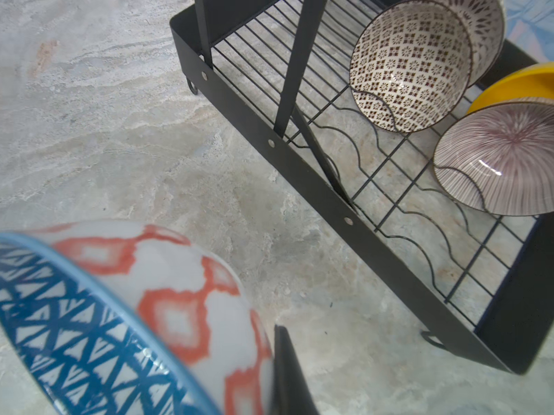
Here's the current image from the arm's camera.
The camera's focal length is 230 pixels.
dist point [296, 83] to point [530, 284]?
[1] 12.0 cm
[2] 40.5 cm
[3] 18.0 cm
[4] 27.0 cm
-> [4]
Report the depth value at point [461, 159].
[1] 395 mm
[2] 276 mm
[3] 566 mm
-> [2]
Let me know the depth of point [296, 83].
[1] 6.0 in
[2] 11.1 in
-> [1]
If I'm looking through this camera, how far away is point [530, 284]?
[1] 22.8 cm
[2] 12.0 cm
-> [1]
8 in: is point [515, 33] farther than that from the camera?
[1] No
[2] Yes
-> [2]
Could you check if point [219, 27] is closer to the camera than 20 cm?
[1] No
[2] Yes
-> [1]
